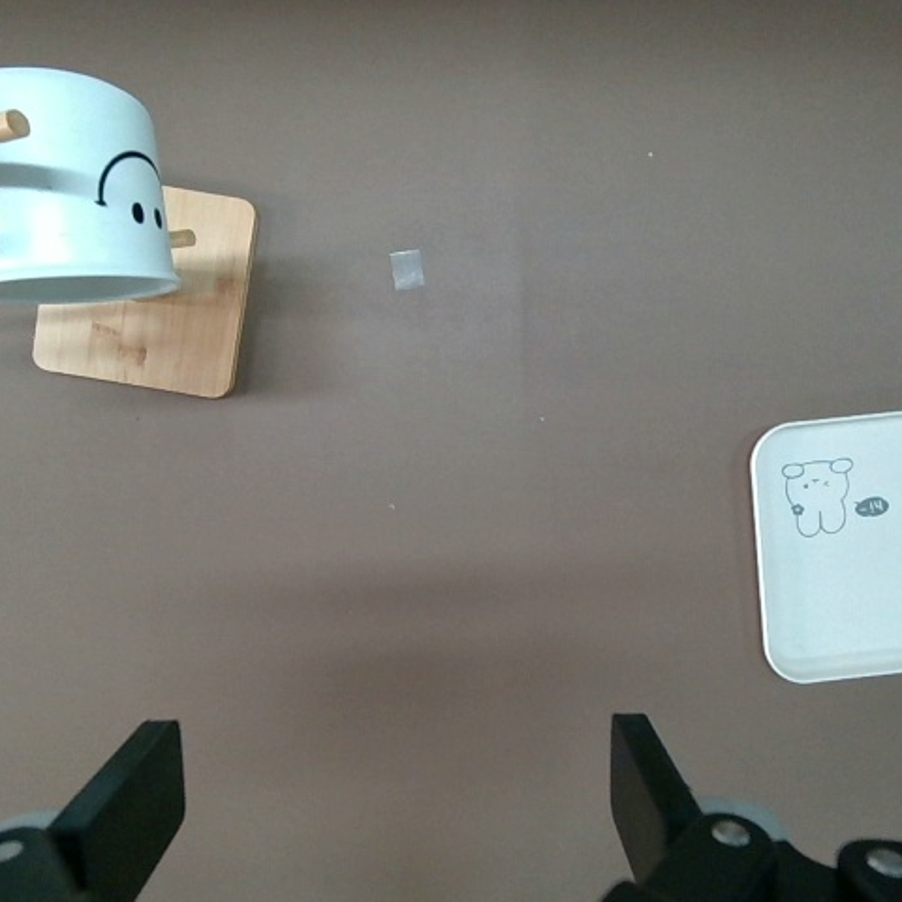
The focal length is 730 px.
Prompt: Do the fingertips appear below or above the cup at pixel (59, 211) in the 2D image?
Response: Below.

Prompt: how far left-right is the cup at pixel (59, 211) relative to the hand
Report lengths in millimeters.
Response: 150 mm left.

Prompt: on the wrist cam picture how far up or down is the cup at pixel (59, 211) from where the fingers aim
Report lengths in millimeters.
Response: 152 mm up.

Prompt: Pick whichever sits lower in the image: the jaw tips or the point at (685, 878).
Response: The point at (685, 878).

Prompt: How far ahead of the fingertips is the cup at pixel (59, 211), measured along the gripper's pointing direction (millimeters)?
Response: 147 mm.

